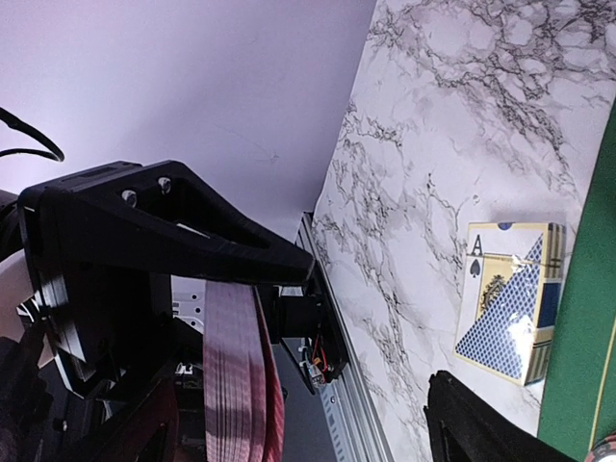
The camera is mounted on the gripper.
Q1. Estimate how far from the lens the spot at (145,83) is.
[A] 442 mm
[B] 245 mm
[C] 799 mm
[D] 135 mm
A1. [A]

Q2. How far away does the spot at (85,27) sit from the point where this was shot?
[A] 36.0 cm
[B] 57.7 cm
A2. [A]

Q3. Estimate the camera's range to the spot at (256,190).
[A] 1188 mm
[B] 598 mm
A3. [B]

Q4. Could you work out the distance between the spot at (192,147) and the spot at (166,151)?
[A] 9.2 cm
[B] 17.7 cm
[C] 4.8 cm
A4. [C]

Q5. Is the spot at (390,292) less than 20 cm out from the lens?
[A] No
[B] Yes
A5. [A]

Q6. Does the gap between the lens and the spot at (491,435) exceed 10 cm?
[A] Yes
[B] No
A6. [B]

